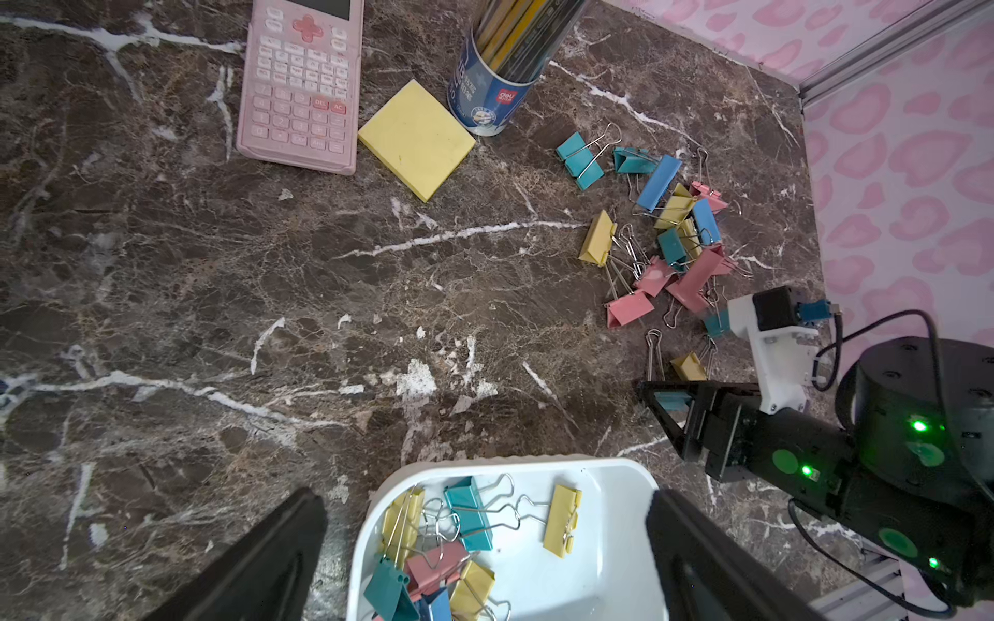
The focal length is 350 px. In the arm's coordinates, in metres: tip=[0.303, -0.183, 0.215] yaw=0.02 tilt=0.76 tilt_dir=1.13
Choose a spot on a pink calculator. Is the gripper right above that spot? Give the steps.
Pink calculator: at (300, 79)
Spot straight below the gripper: (387, 426)
Error right in the picture ≈ -0.082 m
Error up in the picture ≈ 0.249 m
Picture right, in the arm's axes = (cos(yaw), sin(yaw)) = (cos(0.02), sin(0.02)) = (1.000, 0.020)
Picture up, in the arm's axes = (-sin(yaw), cos(yaw)) = (-0.020, 1.000)
Move = error right · picture right + error up · picture up = -0.082 · (1.000, 0.020) + 0.249 · (-0.020, 1.000) = (-0.087, 0.247) m
New position = tip + move = (0.303, -0.183) + (-0.087, 0.247) = (0.216, 0.064) m
Distance to move = √((-0.087)² + 0.247²) = 0.262 m
Lined up (within 0.02 m)? 0.262 ≥ 0.02, so no
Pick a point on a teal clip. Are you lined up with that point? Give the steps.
Teal clip: at (671, 400)
Spot straight below the gripper: (387, 426)
Error right in the picture ≈ 0.266 m
Error up in the picture ≈ 0.016 m
Picture right, in the arm's axes = (cos(yaw), sin(yaw)) = (cos(0.02), sin(0.02)) = (1.000, 0.020)
Picture up, in the arm's axes = (-sin(yaw), cos(yaw)) = (-0.020, 1.000)
Move = error right · picture right + error up · picture up = 0.266 · (1.000, 0.020) + 0.016 · (-0.020, 1.000) = (0.266, 0.021) m
New position = tip + move = (0.303, -0.183) + (0.266, 0.021) = (0.569, -0.162) m
Distance to move = √(0.266² + 0.021²) = 0.267 m
Lined up (within 0.02 m)? 0.267 ≥ 0.02, so no
